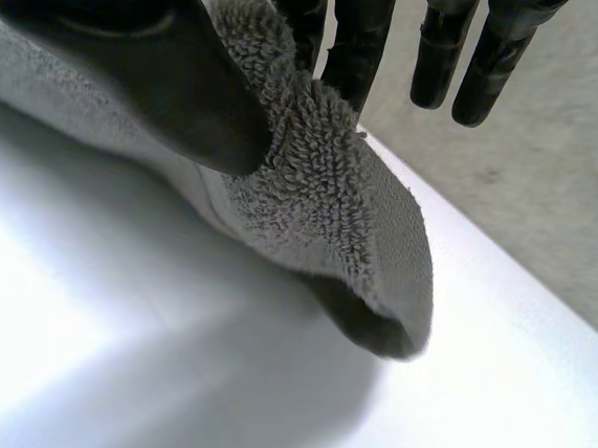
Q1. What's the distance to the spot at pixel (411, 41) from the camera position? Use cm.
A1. Around 65.3 centimetres.

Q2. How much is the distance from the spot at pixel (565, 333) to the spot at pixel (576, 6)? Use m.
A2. ~0.420 metres

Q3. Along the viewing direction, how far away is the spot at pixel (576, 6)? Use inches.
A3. Close to 20.4 inches.

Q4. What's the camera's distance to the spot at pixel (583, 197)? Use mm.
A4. It's about 547 millimetres away.

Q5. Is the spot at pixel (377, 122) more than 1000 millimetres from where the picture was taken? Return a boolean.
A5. False

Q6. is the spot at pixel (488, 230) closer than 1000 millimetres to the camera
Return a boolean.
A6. True

